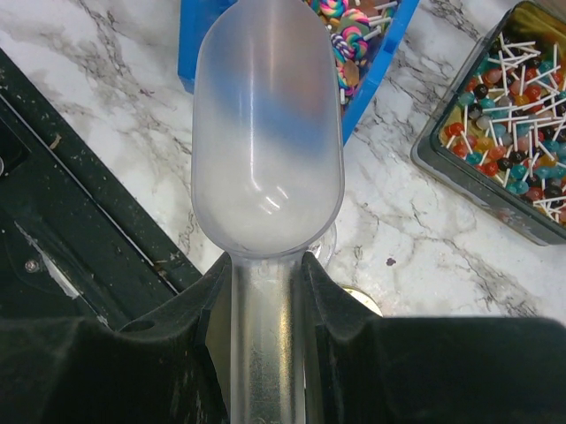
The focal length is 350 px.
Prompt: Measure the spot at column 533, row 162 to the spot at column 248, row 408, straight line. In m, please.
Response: 0.344 metres

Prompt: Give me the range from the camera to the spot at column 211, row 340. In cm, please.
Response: 7.9 centimetres

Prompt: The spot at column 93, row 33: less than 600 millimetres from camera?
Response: Yes

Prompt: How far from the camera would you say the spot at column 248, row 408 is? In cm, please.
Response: 11.4 centimetres

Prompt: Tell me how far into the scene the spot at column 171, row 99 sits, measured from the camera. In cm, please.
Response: 34.1 centimetres

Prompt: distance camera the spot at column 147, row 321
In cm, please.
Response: 7.8 centimetres

